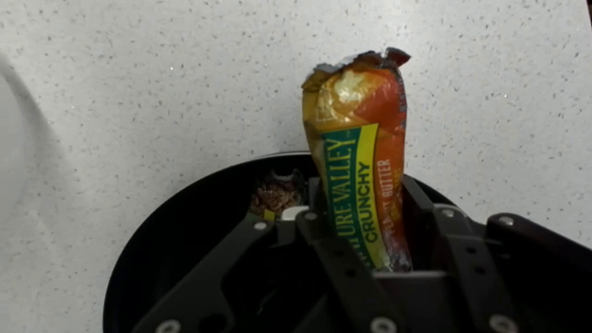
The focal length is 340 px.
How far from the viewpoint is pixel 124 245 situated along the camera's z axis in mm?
281

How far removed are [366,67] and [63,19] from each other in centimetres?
22.9

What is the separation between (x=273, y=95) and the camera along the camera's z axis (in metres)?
0.248

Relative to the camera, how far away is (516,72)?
0.241 metres

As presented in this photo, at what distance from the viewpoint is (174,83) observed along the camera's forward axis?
0.246 m

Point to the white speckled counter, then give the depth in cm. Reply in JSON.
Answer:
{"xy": [138, 93], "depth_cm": 24.8}

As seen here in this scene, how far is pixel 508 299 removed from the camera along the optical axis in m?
0.077

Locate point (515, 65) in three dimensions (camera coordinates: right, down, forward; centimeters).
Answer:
(15.4, -6.9, 24.0)

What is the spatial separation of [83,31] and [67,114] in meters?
0.062

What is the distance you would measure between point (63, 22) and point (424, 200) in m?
0.264

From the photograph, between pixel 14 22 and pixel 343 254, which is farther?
pixel 14 22

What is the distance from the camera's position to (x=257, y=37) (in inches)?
9.35

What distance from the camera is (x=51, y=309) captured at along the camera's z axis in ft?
0.974

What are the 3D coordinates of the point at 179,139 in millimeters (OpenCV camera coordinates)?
(-91, -18, 257)

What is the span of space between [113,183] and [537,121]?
0.327 m

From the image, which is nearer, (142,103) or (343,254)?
(343,254)

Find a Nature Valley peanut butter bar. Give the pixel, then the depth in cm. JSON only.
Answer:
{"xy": [355, 162], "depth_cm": 13.3}

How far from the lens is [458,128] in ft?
0.826
